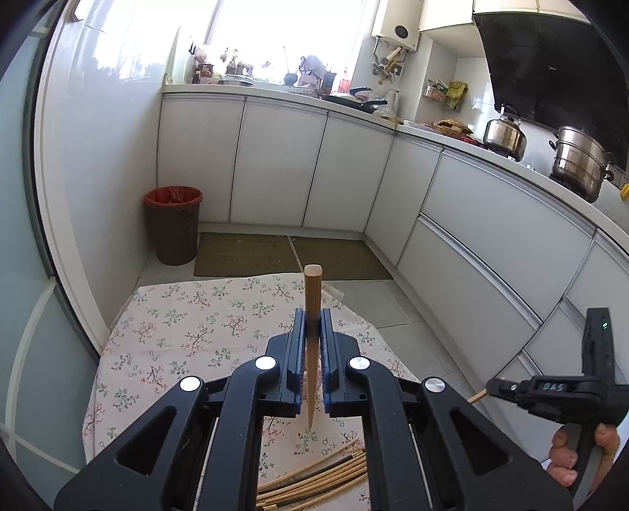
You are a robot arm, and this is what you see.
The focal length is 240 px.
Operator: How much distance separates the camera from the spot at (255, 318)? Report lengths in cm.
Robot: About 50.2 cm.
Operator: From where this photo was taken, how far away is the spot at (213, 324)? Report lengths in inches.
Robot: Close to 18.1 in.
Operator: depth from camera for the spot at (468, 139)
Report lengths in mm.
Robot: The spot at (468, 139) sits about 1044 mm away.
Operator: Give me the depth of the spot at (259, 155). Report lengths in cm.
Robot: Around 106.2 cm.
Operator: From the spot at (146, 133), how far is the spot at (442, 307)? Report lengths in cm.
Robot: My estimate is 140.9 cm.
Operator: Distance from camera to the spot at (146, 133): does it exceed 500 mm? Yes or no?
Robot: Yes
